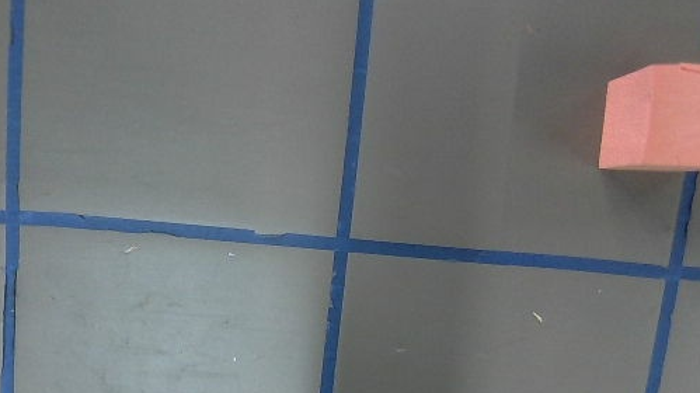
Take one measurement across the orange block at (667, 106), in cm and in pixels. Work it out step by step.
True size ≈ 6.3 cm
Edge pixels: (667, 65), (667, 170)
Size in the image = 170 - 65 = 105 px
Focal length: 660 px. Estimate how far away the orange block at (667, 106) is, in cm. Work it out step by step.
Depth = focal length * true size / size in the image = 660 * 6.3 / 105 = 39.6 cm
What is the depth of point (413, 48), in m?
0.452
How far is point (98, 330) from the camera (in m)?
0.487
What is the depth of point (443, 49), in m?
0.452
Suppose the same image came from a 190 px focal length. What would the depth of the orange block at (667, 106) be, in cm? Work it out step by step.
Depth = focal length * true size / size in the image = 190 * 6.3 / 105 = 11.4 cm
